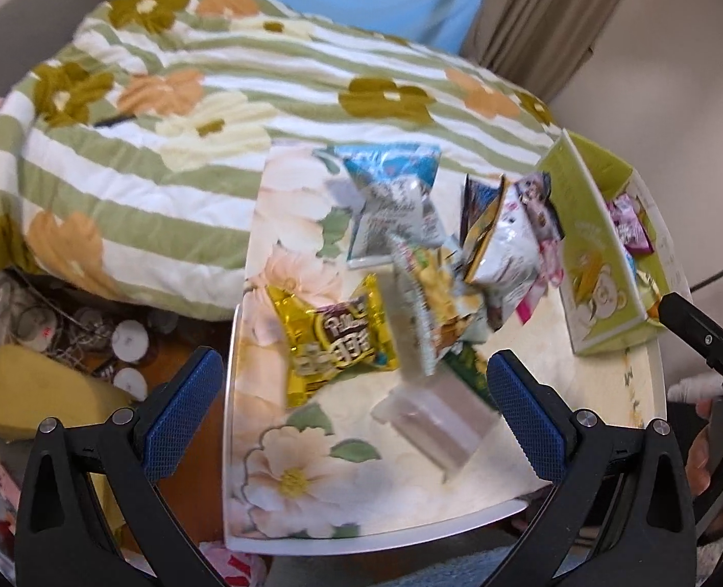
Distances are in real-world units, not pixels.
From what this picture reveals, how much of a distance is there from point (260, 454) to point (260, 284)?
0.473ft

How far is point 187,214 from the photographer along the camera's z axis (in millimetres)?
468

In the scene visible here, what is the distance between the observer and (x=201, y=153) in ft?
1.674

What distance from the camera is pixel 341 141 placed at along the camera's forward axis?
1.963ft

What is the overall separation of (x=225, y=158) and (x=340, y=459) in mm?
545

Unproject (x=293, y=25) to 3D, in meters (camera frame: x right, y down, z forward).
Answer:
(-0.210, -0.827, 0.692)

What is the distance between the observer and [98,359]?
0.707m

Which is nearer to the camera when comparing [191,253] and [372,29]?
[191,253]

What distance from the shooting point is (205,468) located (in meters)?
0.721

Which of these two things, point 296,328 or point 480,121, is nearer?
point 296,328

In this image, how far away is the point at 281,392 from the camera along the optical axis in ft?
0.784

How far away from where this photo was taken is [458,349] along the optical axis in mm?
277

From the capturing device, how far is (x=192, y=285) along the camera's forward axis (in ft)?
1.547

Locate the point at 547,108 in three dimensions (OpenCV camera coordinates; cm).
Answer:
(81.6, -77.3, 100.4)

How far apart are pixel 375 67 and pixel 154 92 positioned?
608mm

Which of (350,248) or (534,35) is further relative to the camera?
(534,35)

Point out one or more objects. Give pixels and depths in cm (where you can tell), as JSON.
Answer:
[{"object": "blue-white bag", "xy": [392, 205], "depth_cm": 26.6}, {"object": "white bag", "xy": [510, 246], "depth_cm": 24.4}, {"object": "yellow bag", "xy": [336, 342], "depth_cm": 20.6}, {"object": "clear pale packet", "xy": [438, 424]}, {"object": "white floral table", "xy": [306, 460], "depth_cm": 22.2}]

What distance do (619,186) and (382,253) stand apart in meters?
0.515
